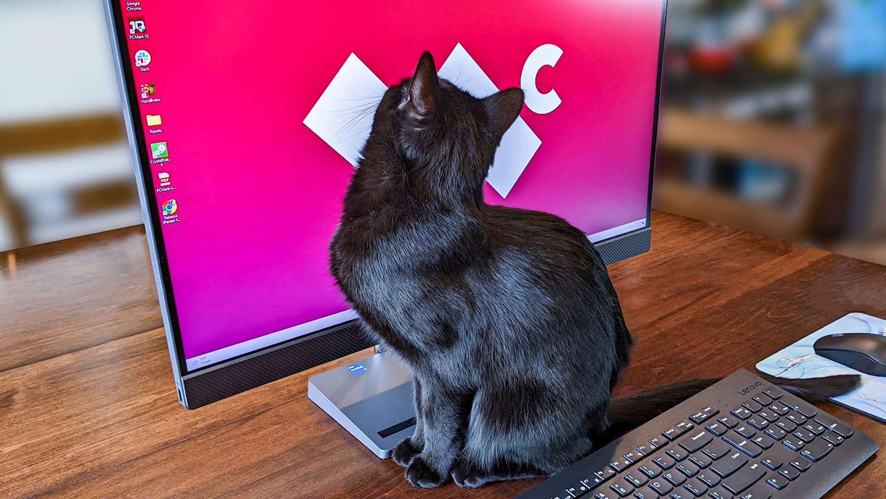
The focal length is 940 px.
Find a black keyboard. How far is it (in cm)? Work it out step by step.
Position in the image: (720, 449)
Opposite edges: (520, 497), (874, 441)
Span in the image = sqrt((874 - 520)^2 + (497 - 441)^2) = 358 px
True span ≈ 30.2 cm
Depth = focal length * true span / span in the image = 940 * 30.2 / 358 = 79.3 cm
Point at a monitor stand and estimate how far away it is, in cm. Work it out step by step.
Position in the image: (368, 400)
Opposite edges: (322, 373), (414, 428)
Span in the image = sqrt((414 - 322)^2 + (428 - 373)^2) = 107 px
True span ≈ 10.5 cm
Depth = focal length * true span / span in the image = 940 * 10.5 / 107 = 92.2 cm
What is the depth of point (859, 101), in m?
1.24
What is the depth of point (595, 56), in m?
1.00
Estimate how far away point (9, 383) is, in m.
0.98
